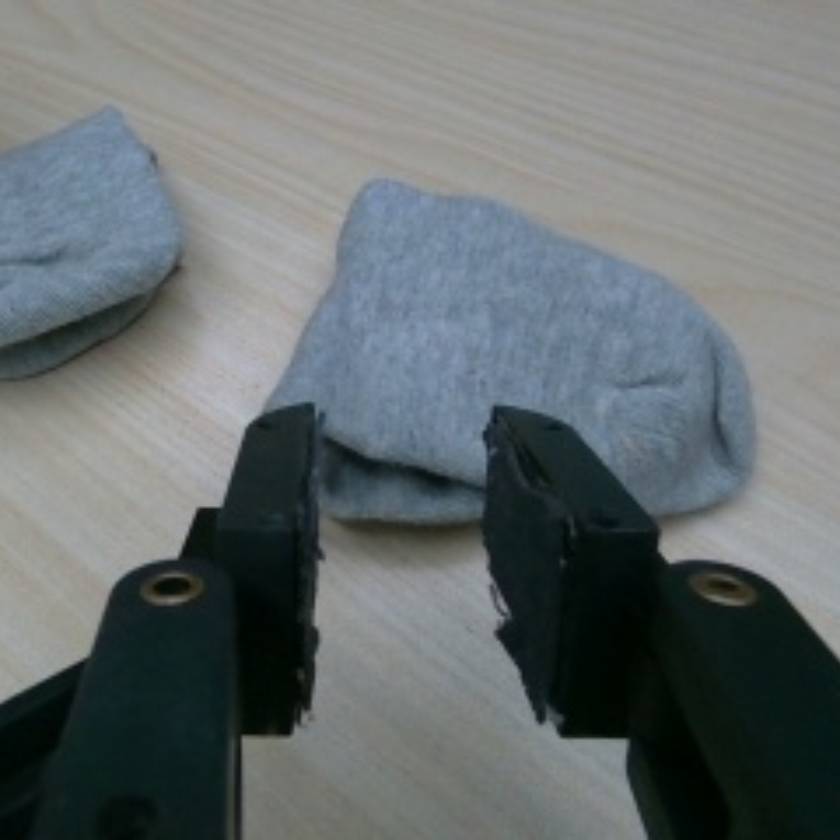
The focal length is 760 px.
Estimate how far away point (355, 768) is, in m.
0.128
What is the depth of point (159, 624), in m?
0.065
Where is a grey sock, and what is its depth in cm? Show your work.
Pixel: (481, 313)
Opposite edges: (299, 345), (743, 379)
Apparent span = sqrt((743 - 299)**2 + (379 - 345)**2) = 445 px
Real span ~ 9.0 cm
Distance = focal length * real span / apparent span = 760 * 9.0 / 445 = 15.4 cm
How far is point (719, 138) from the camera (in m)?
0.229
